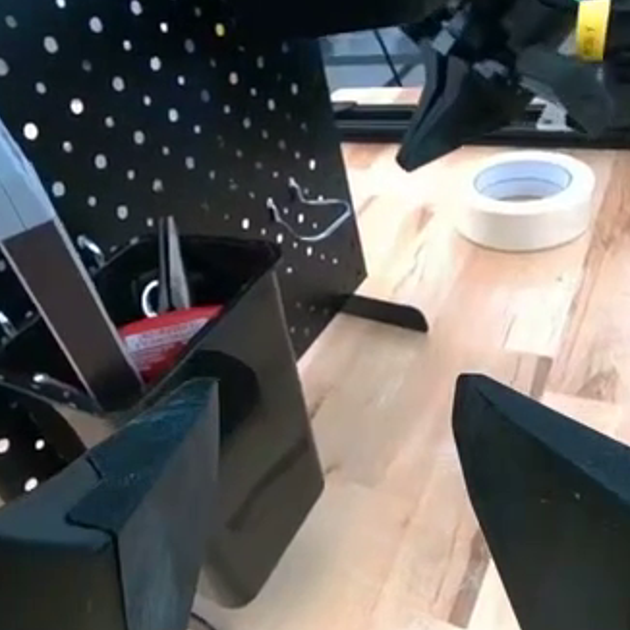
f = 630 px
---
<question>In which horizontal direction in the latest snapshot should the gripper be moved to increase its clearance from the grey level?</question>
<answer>Right</answer>
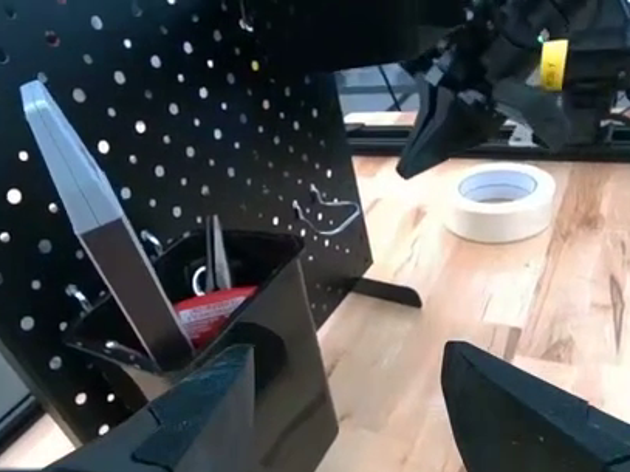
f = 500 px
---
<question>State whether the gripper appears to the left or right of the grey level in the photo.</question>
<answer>Right</answer>
